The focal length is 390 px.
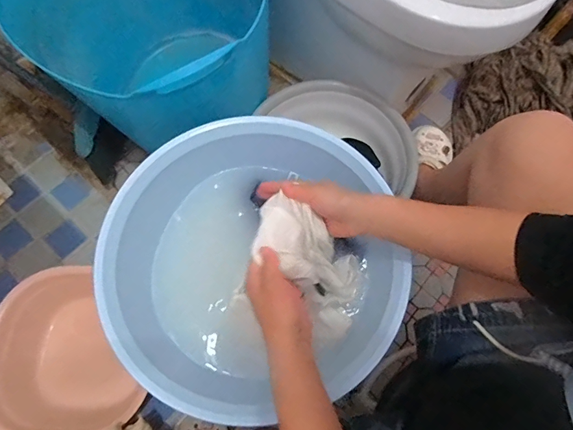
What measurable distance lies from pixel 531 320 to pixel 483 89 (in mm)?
661

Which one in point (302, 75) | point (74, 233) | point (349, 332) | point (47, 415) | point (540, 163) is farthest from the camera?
point (302, 75)

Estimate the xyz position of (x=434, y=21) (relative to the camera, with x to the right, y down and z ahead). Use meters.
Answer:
(0.210, -0.274, 0.537)

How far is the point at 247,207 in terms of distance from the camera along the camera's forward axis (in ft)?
2.131

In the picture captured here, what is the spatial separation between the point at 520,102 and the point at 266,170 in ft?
2.128

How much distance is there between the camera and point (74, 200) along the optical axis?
87.4 centimetres

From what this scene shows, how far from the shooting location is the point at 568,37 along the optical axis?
0.994m

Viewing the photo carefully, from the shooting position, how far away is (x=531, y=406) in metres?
0.398

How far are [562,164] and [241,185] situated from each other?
0.443m

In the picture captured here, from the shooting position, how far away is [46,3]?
70.1 centimetres

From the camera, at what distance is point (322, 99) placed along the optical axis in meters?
0.814

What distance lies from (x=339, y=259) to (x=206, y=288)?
21.5 cm

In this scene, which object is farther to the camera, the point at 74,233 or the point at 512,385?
the point at 74,233

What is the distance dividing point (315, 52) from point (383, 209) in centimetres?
56.8

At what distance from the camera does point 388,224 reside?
43.4 centimetres

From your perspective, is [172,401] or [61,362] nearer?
[172,401]

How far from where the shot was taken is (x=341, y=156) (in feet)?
1.841

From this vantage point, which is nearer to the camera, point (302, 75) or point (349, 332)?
point (349, 332)

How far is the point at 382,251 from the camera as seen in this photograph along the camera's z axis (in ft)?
1.796

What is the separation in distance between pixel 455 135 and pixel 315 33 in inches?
16.29

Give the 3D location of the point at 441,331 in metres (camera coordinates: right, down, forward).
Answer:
(0.210, 0.158, 0.518)

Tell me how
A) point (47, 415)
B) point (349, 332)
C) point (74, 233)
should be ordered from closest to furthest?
point (349, 332) < point (47, 415) < point (74, 233)

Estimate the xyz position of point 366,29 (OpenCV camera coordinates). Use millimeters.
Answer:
(133, -308, 632)
